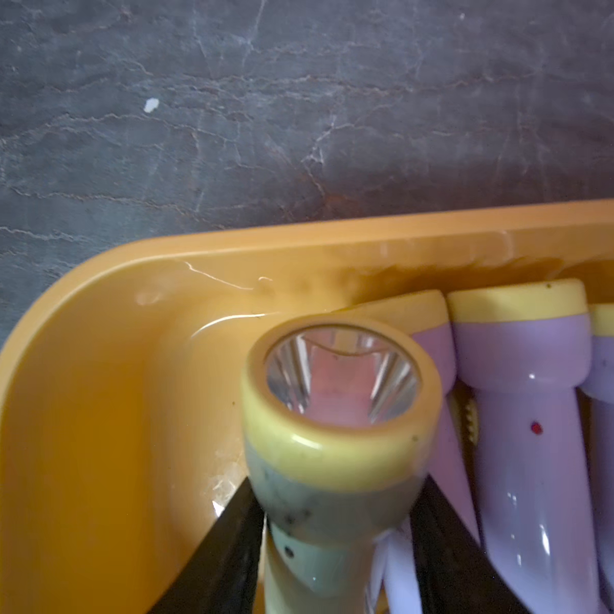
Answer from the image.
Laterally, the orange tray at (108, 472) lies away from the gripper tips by 7.5 centimeters left.
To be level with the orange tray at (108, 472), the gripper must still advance 1.5 centimeters.
